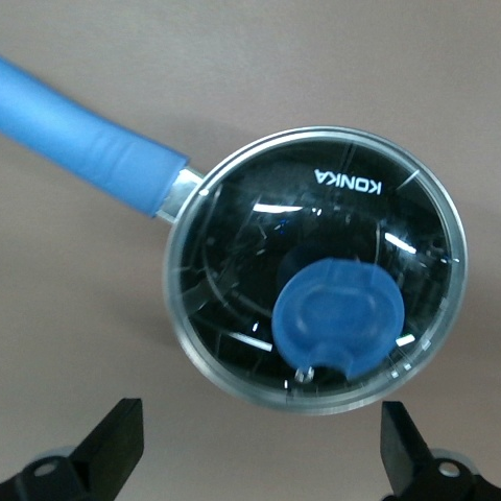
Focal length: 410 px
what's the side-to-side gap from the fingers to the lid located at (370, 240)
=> Right by 0.053 meters.
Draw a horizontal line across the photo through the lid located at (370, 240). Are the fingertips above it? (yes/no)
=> No.
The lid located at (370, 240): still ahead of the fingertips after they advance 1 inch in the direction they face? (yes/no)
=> Yes.
